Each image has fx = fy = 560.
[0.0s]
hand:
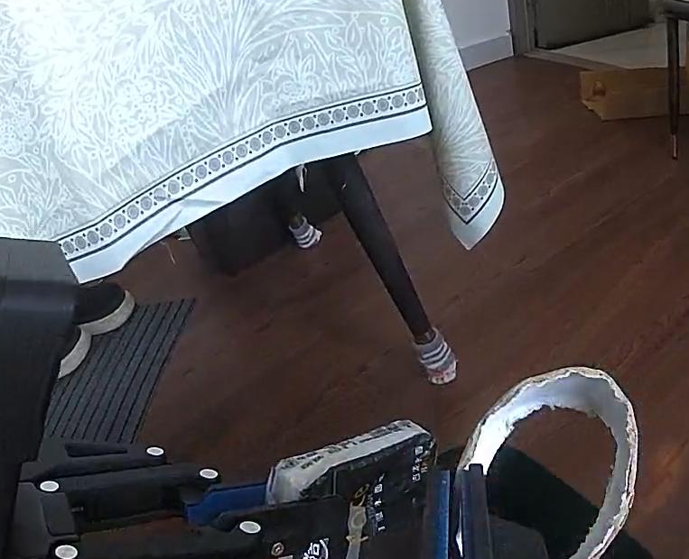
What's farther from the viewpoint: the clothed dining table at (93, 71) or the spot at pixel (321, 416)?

spot at pixel (321, 416)

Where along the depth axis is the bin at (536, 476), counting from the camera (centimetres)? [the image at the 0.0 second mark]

38.5

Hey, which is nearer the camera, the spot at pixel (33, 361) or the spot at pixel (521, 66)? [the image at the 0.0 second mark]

spot at pixel (33, 361)

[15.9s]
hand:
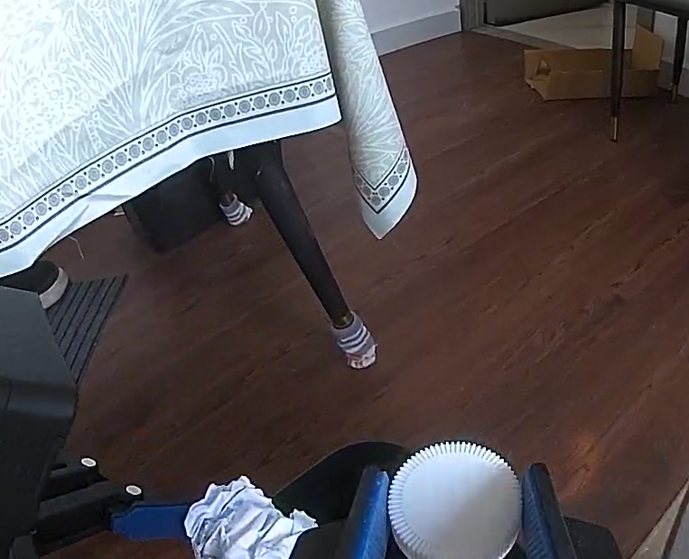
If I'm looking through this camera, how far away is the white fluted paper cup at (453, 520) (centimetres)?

10.8

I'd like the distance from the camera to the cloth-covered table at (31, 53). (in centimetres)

36.3

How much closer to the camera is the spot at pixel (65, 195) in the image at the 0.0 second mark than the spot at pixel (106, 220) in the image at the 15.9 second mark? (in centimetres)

100.0

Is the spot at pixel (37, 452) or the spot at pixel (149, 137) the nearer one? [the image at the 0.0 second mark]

spot at pixel (37, 452)

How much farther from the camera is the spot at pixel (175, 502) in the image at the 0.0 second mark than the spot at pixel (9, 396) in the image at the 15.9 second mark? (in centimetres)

8.9

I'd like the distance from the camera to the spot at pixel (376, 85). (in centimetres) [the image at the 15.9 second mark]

51.9

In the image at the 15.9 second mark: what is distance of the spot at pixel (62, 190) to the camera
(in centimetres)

43.3

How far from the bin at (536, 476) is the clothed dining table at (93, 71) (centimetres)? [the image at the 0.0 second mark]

46.8

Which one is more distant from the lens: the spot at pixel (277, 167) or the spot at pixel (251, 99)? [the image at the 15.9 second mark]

spot at pixel (277, 167)

